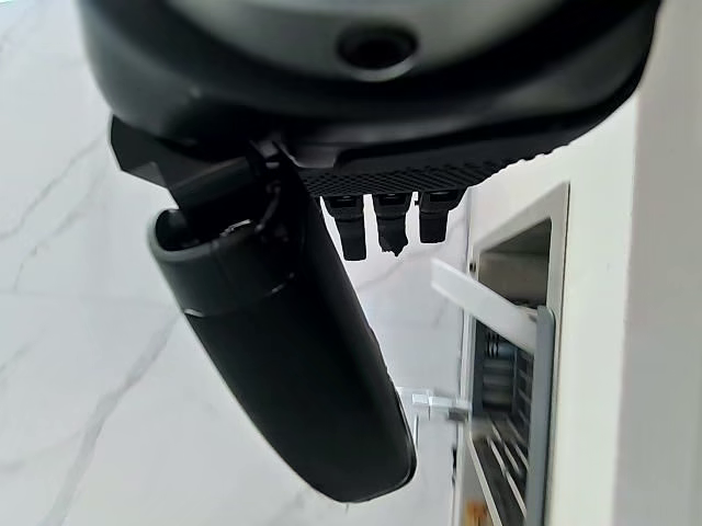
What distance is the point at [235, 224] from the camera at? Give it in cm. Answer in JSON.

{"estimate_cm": 6.1}

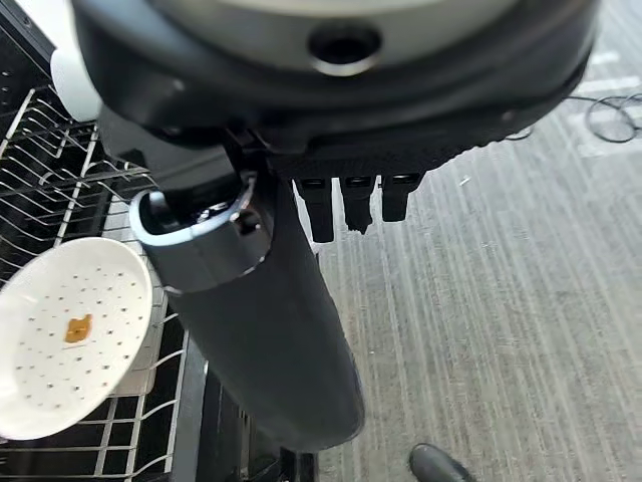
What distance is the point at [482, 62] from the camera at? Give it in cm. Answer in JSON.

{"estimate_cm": 4.4}

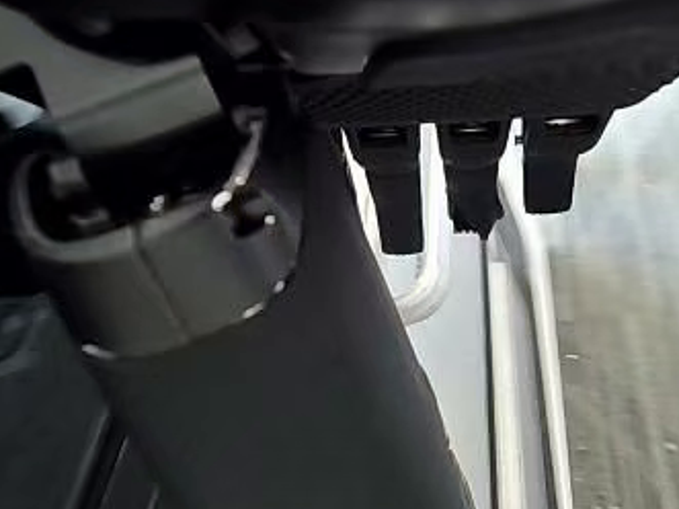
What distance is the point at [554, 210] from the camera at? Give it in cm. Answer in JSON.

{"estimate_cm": 13.5}

